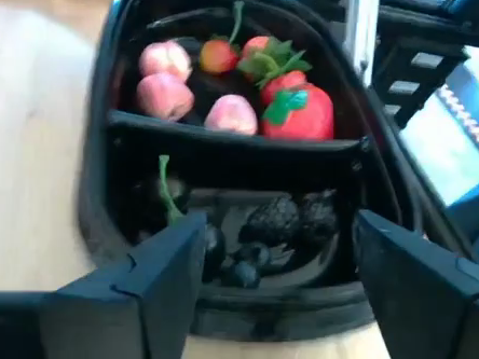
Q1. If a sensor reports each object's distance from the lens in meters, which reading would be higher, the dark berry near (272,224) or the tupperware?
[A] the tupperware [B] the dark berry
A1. B

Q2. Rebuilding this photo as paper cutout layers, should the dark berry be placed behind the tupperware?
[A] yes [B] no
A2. A

